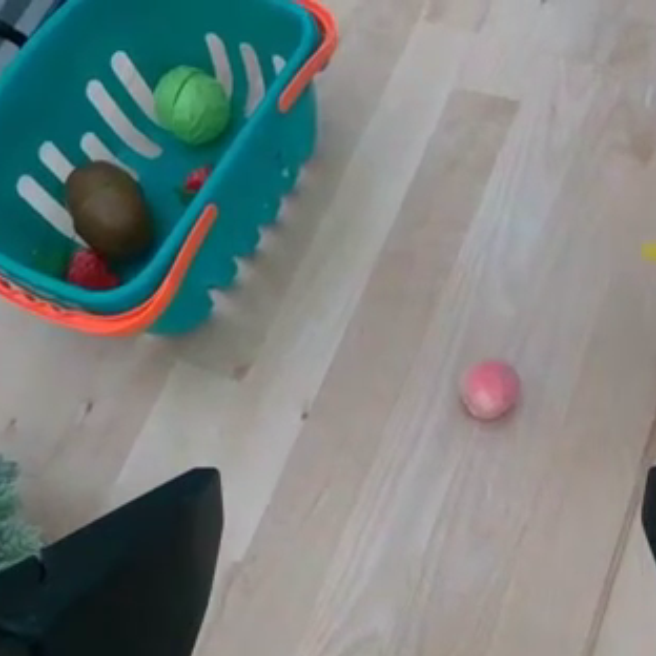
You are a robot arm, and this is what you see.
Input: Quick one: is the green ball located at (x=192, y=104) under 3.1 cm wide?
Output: no
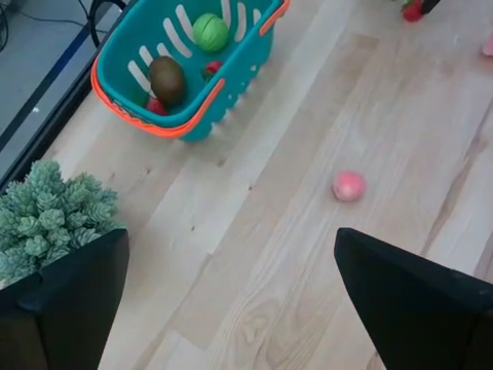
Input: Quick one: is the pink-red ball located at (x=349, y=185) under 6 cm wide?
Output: yes
